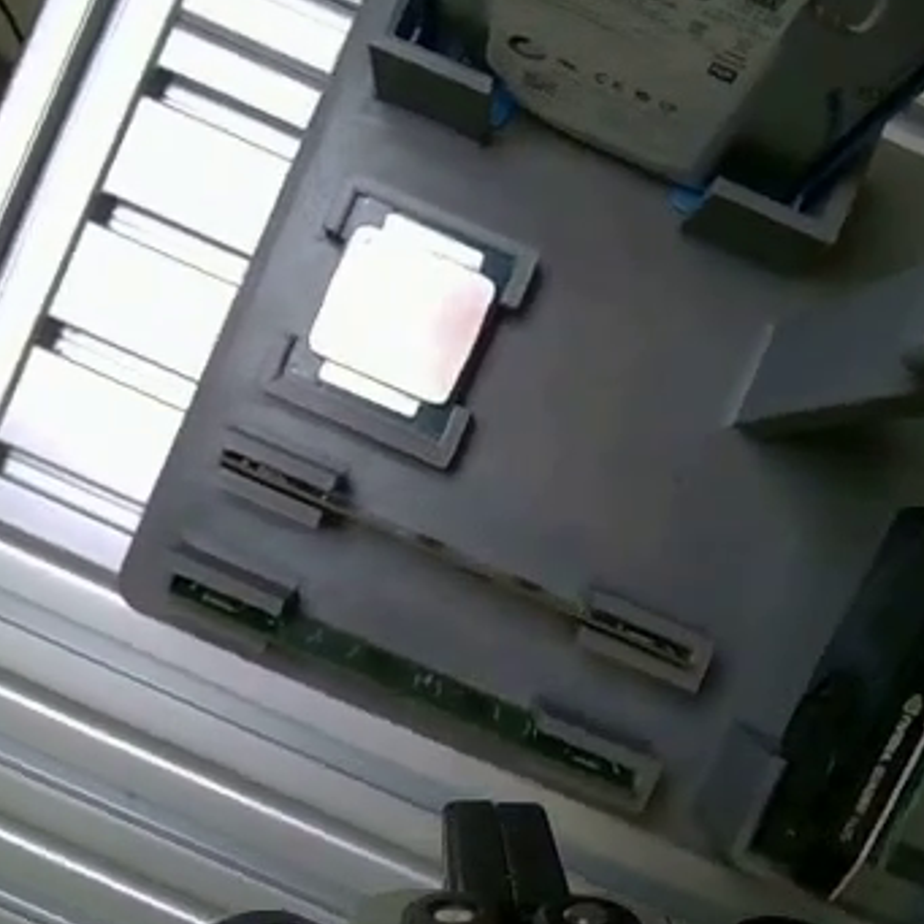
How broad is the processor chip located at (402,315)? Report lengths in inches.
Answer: roughly 1.7 in
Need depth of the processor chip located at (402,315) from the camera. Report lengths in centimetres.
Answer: roughly 28.9 cm
